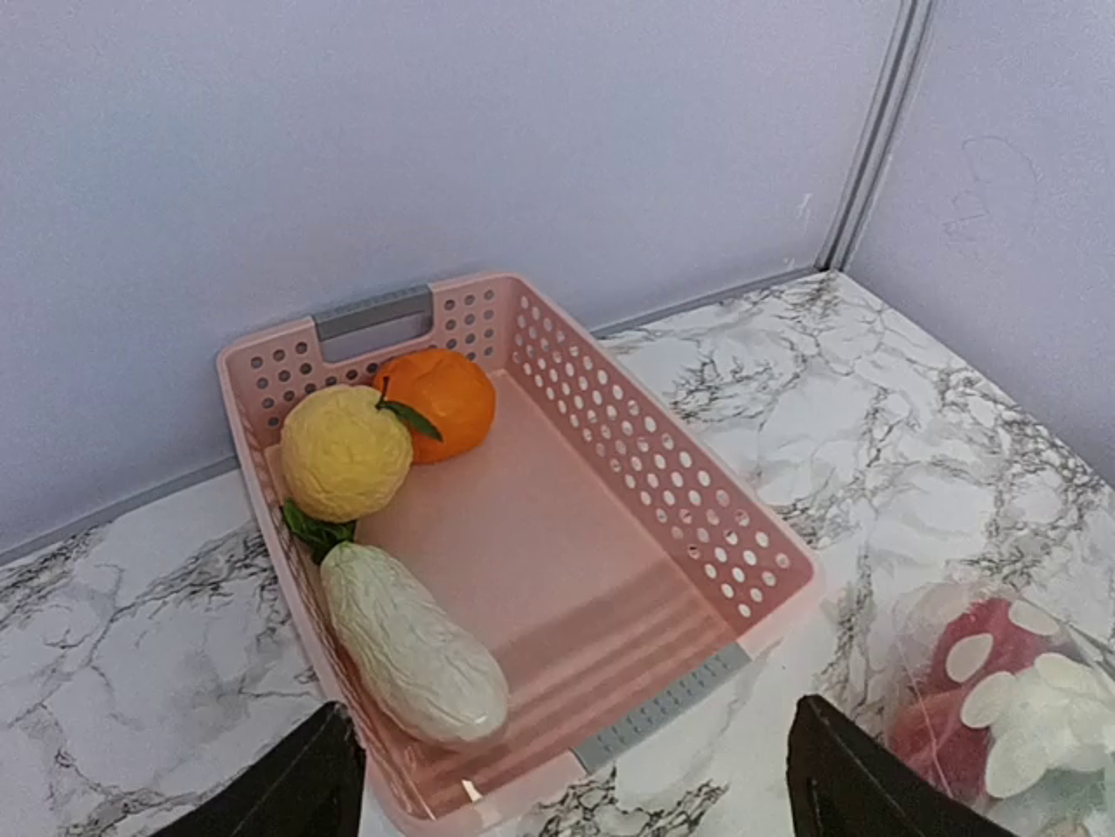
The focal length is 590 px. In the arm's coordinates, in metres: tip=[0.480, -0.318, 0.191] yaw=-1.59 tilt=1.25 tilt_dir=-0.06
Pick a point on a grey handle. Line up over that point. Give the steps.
Grey handle: at (389, 306)
Going straight down, the gripper lands: below the image
Gap right in the image ≈ -0.104 m
Gap up in the image ≈ 0.285 m
Image right, in the arm's axes = (cos(yaw), sin(yaw)) = (cos(-1.59), sin(-1.59)) = (-0.019, -1.000)
Image up, in the arm's axes = (-sin(yaw), cos(yaw)) = (1.000, -0.019)
Move = gap right · image right + gap up · image up = -0.104 · (-0.019, -1.000) + 0.285 · (1.000, -0.019) = (0.287, 0.099) m
Goal = tip + move = (0.480, -0.318) + (0.287, 0.099) = (0.767, -0.219) m
Length of the move = √(0.287² + 0.099²) = 0.304 m
Lined up before the move (within 0.02 m)? 0.304 ≥ 0.02, so no
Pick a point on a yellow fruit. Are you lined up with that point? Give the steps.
Yellow fruit: at (345, 449)
Going straight down, the gripper lands: below the image
Gap right in the image ≈ -0.099 m
Gap up in the image ≈ 0.165 m
Image right, in the arm's axes = (cos(yaw), sin(yaw)) = (cos(-1.59), sin(-1.59)) = (-0.019, -1.000)
Image up, in the arm's axes = (-sin(yaw), cos(yaw)) = (1.000, -0.019)
Move = gap right · image right + gap up · image up = -0.099 · (-0.019, -1.000) + 0.165 · (1.000, -0.019) = (0.167, 0.096) m
Goal = tip + move = (0.480, -0.318) + (0.167, 0.096) = (0.647, -0.222) m
Length of the move = √(0.167² + 0.096²) = 0.193 m
Lined up (within 0.02 m)? 0.193 ≥ 0.02, so no
